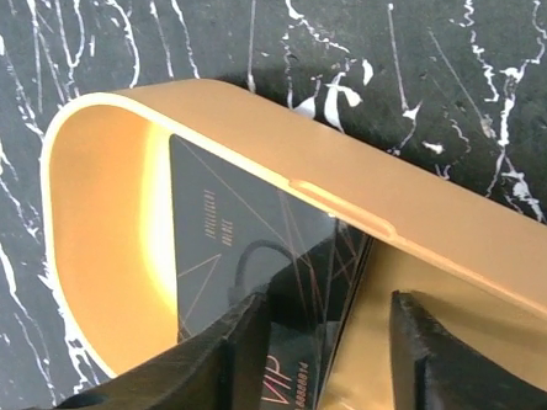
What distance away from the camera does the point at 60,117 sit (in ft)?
0.50

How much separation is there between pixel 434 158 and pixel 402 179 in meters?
0.02

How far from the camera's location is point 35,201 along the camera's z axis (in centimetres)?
26.4

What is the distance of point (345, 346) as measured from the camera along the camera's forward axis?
16.9 centimetres

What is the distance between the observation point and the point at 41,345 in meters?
0.32

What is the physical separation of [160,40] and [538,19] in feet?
0.38

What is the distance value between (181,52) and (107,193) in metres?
0.05

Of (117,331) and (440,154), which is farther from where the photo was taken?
(117,331)

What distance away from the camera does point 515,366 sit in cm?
13.2

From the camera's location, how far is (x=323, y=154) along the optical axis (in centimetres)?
12.6

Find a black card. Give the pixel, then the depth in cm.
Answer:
(251, 235), 14.2 cm

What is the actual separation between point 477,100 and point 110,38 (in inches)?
5.11

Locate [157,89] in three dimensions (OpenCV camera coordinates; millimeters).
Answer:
(-29, -29, 146)

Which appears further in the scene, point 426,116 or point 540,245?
point 426,116

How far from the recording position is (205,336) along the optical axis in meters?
0.11

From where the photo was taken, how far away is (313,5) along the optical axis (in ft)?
0.47

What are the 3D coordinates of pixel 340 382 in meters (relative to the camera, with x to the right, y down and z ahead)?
(0.023, 0.060, 0.175)

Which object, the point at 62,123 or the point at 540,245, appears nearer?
the point at 540,245
